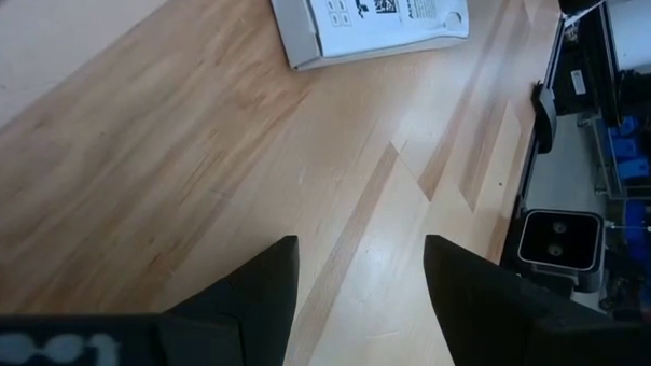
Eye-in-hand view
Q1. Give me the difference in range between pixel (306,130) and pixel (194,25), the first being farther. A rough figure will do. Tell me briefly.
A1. Close to 1 inch.

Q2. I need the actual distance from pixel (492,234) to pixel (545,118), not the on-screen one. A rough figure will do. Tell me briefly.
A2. Roughly 6 inches in a straight line.

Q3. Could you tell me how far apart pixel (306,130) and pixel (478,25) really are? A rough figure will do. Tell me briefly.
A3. Close to 7 inches.

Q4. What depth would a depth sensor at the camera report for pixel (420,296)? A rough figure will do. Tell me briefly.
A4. Approximately 7 inches.

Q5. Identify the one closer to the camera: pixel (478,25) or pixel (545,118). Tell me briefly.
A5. Looks like pixel (478,25).

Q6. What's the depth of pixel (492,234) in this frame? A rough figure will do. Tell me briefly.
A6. It's roughly 9 inches from the lens.

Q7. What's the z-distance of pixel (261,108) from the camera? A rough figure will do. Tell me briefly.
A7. About 4 inches.

